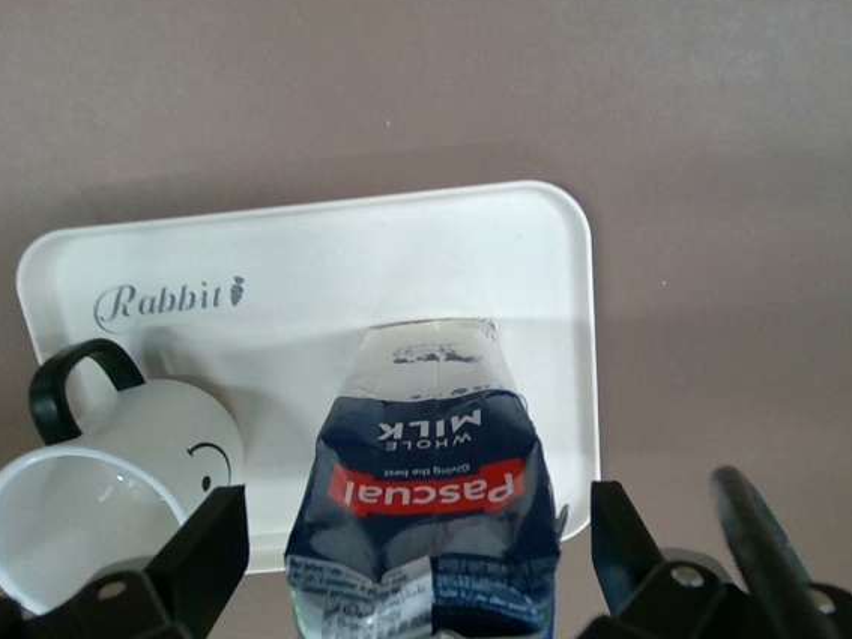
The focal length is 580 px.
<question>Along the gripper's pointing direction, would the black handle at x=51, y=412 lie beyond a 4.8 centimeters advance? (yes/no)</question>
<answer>Yes</answer>
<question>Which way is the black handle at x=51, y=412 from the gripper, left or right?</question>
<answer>Left, judging by the image.</answer>
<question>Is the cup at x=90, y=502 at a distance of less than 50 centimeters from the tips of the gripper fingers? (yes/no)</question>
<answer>Yes</answer>
